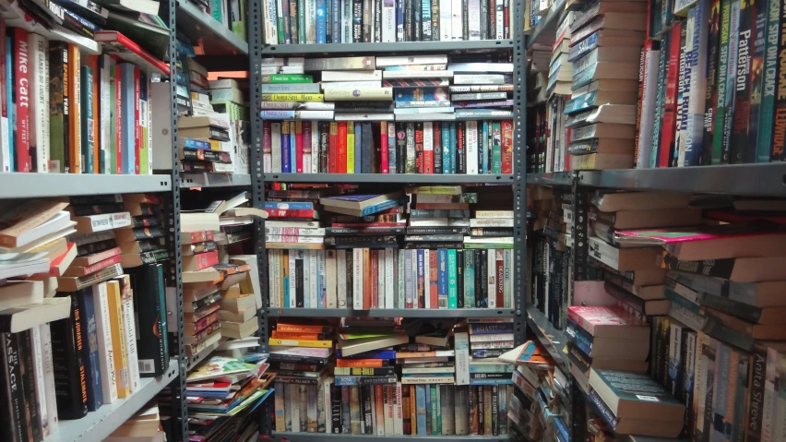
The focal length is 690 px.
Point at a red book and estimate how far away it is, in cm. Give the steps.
Position in the image: (671, 99)
Opposite edges: (665, 165), (676, 21)
Span in the image = √((676 − 665)² + (165 − 21)²) = 144 px
Actual span ≈ 23.6 cm
Depth = focal length × actual span / span in the image = 690 × 23.6 / 144 = 113.1 cm
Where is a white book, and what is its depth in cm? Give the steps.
Position in the image: (38, 101)
Opposite edges: (38, 35), (41, 172)
Span in the image = √((41 − 38)² + (172 − 35)²) = 137 px
Actual span ≈ 23.0 cm
Depth = focal length × actual span / span in the image = 690 × 23.0 / 137 = 115.8 cm
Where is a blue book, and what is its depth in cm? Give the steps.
Position in the image: (11, 101)
Opposite edges: (6, 36), (16, 169)
Span in the image = √((16 − 6)² + (169 − 36)²) = 133 px
Actual span ≈ 21.4 cm
Depth = focal length × actual span / span in the image = 690 × 21.4 / 133 = 111.0 cm
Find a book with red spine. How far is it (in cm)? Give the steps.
Position in the image: (21, 98)
Opposite edges: (21, 28), (23, 170)
Span in the image = √((23 − 21)² + (170 − 28)²) = 142 px
Actual span ≈ 23.2 cm
Depth = focal length × actual span / span in the image = 690 × 23.2 / 142 = 112.7 cm
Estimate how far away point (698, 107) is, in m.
1.021
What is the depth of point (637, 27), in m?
1.311
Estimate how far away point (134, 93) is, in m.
1.448
